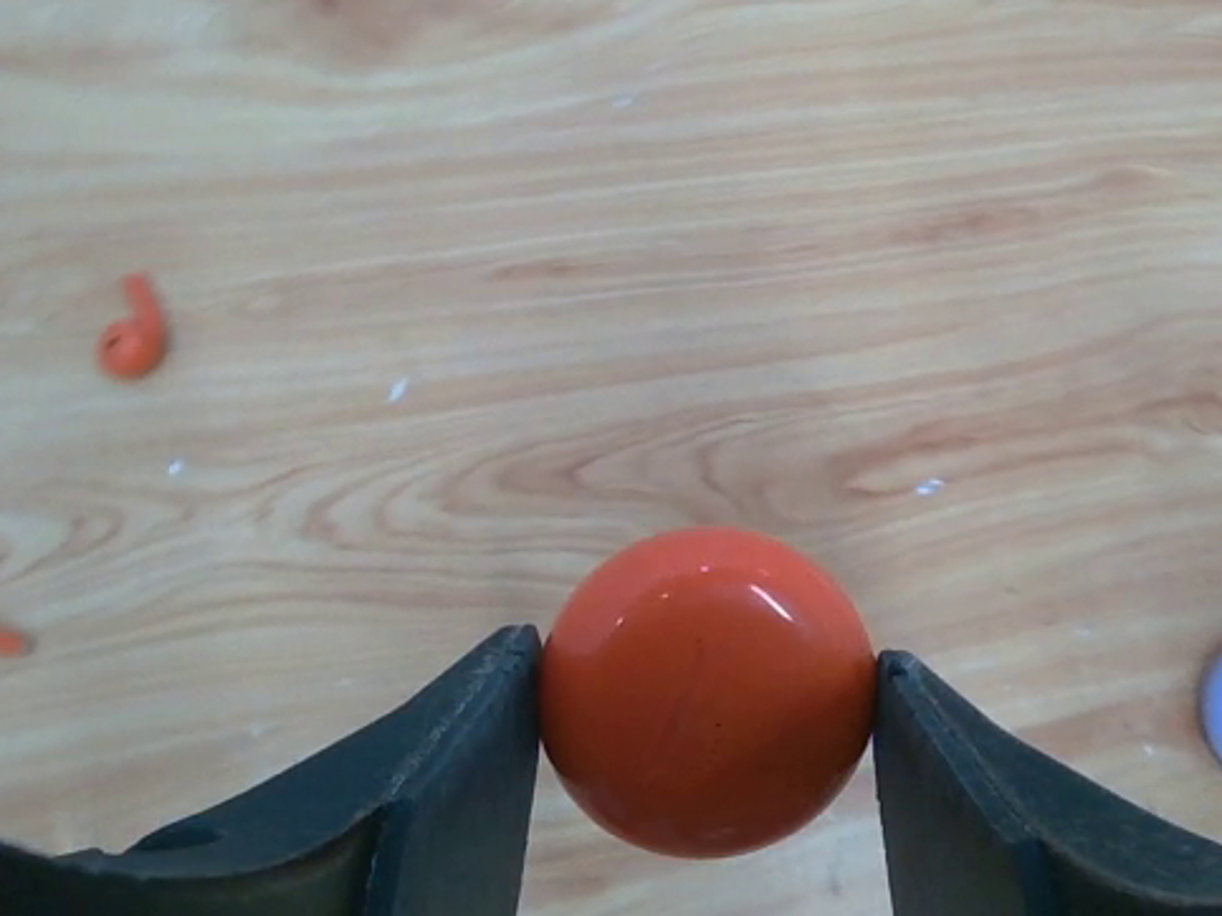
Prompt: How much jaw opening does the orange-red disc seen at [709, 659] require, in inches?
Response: 1.8 in

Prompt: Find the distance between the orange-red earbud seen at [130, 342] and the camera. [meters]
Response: 0.275 m

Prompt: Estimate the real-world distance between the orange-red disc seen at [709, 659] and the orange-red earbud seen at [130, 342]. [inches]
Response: 9.0 in

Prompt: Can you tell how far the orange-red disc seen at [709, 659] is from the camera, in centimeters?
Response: 13.2 cm

